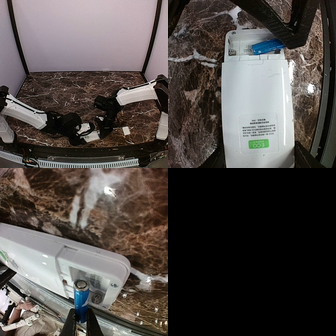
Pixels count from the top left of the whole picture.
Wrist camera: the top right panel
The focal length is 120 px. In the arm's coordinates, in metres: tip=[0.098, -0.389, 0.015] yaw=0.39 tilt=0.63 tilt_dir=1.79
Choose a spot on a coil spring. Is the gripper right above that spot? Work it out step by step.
Coil spring: at (232, 51)
Where the gripper would land: (260, 148)
Error right in the image ≈ -0.025 m
Error up in the image ≈ 0.085 m
Image right, in the arm's axes = (cos(yaw), sin(yaw)) = (cos(0.39), sin(0.39)) = (0.925, 0.380)
Image up, in the arm's axes = (-sin(yaw), cos(yaw)) = (-0.380, 0.925)
Move = error right × image right + error up × image up = -0.025 × (0.925, 0.380) + 0.085 × (-0.380, 0.925) = (-0.055, 0.069) m
Goal = tip + move = (0.098, -0.389) + (-0.055, 0.069) = (0.043, -0.320) m
Distance to move = √((-0.055)² + 0.069²) = 0.088 m
Lined up (within 0.02 m)? 0.088 ≥ 0.02, so no
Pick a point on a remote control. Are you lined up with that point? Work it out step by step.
Remote control: at (257, 115)
Where the gripper would land: (260, 148)
Error right in the image ≈ -0.003 m
Error up in the image ≈ 0.028 m
Image right, in the arm's axes = (cos(yaw), sin(yaw)) = (cos(0.39), sin(0.39)) = (0.925, 0.380)
Image up, in the arm's axes = (-sin(yaw), cos(yaw)) = (-0.380, 0.925)
Move = error right × image right + error up × image up = -0.003 × (0.925, 0.380) + 0.028 × (-0.380, 0.925) = (-0.013, 0.025) m
Goal = tip + move = (0.098, -0.389) + (-0.013, 0.025) = (0.085, -0.364) m
Distance to move = √((-0.013)² + 0.025²) = 0.028 m
Lined up (within 0.02 m)? 0.028 ≥ 0.02, so no
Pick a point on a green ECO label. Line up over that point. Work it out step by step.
Green ECO label: at (258, 143)
Where the gripper would land: (260, 148)
Error right in the image ≈ -0.003 m
Error up in the image ≈ 0.008 m
Image right, in the arm's axes = (cos(yaw), sin(yaw)) = (cos(0.39), sin(0.39)) = (0.925, 0.380)
Image up, in the arm's axes = (-sin(yaw), cos(yaw)) = (-0.380, 0.925)
Move = error right × image right + error up × image up = -0.003 × (0.925, 0.380) + 0.008 × (-0.380, 0.925) = (-0.006, 0.006) m
Goal = tip + move = (0.098, -0.389) + (-0.006, 0.006) = (0.092, -0.383) m
Distance to move = √((-0.006)² + 0.006²) = 0.008 m
Lined up already (within 0.02 m)? 0.008 < 0.02, so yes
